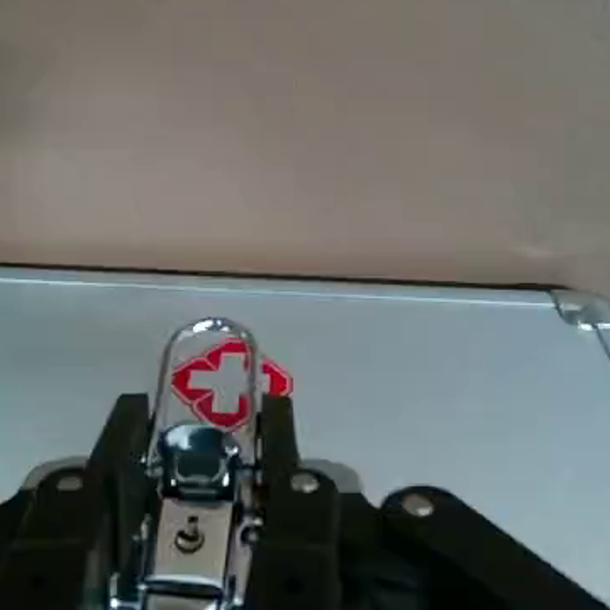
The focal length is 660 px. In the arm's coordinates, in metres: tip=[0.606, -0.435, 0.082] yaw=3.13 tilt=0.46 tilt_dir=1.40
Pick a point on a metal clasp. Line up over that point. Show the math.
Metal clasp: pixel (195, 497)
Spot straight below the gripper: (207, 430)
Gap right in the picture ≈ 0.000 m
Gap up in the picture ≈ -0.001 m
Picture right, in the arm's axes = (cos(yaw), sin(yaw)) = (cos(3.13), sin(3.13)) = (-1.000, 0.012)
Picture up, in the arm's axes = (-sin(yaw), cos(yaw)) = (-0.012, -1.000)
Move = gap right × picture right + gap up × picture up = 0.000 × (-1.000, 0.012) + (-0.001) × (-0.012, -1.000) = (0.000, 0.001) m
Target = tip + move = (0.606, -0.435) + (0.000, 0.001) = (0.606, -0.434) m
Distance to move = √(0.000² + 0.001²) = 0.001 m
Lined up before the move (within 0.02 m)? 0.001 < 0.02, so yes
